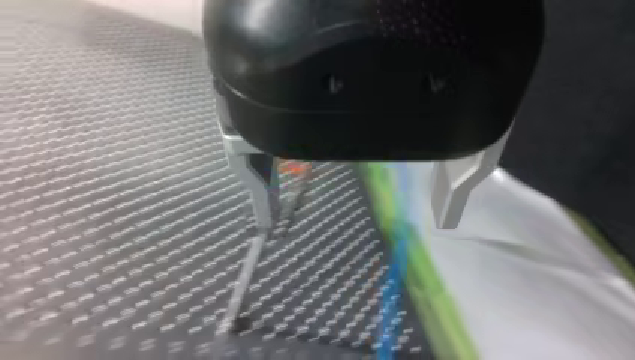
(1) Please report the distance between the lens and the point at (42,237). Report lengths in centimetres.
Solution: 36.8 cm.
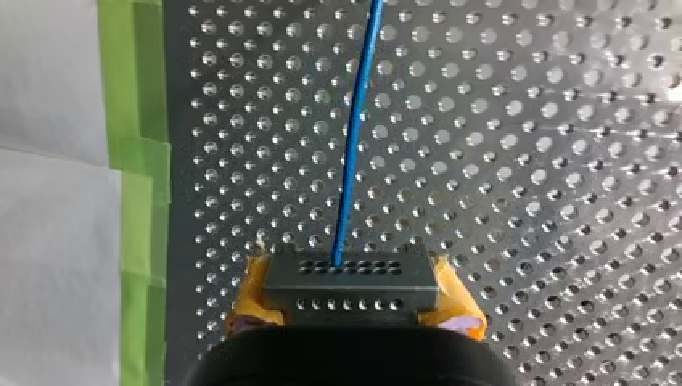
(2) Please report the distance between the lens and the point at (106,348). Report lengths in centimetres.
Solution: 41.4 cm.
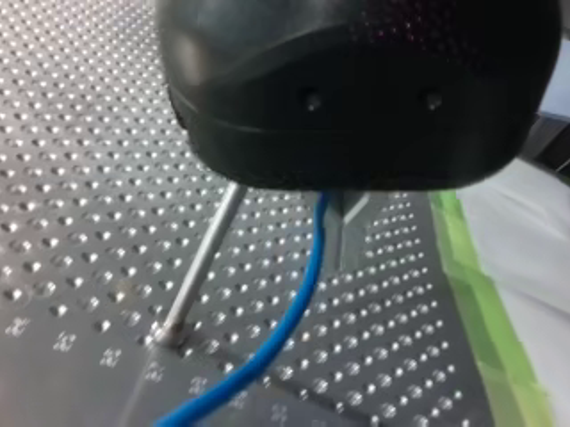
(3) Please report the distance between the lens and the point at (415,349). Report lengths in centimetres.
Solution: 33.3 cm.
